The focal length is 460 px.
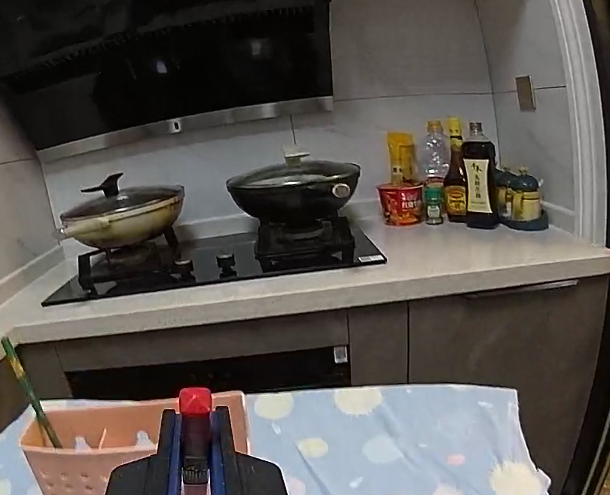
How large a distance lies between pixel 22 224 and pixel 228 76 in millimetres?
710

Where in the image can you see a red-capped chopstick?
[194,403]

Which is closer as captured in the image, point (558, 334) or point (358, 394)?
point (358, 394)

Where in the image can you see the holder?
(74, 467)

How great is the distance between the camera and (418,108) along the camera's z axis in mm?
1368

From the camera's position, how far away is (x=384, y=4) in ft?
4.233

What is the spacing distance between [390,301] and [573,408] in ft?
2.000

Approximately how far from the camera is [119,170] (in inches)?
52.32

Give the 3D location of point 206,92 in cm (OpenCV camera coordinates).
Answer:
(-25.0, -43.1, 121.5)

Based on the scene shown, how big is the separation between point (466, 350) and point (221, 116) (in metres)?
0.879

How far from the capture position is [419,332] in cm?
89.0

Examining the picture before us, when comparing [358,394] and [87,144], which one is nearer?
[358,394]

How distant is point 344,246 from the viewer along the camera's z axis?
106.2 centimetres

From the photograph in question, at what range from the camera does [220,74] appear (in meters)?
1.183

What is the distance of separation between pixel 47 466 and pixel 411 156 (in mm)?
1269

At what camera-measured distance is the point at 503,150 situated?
1384 millimetres

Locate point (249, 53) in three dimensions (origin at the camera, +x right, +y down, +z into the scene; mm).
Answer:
(-122, -511, 1150)

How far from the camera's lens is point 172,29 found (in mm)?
997

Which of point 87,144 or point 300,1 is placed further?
point 87,144
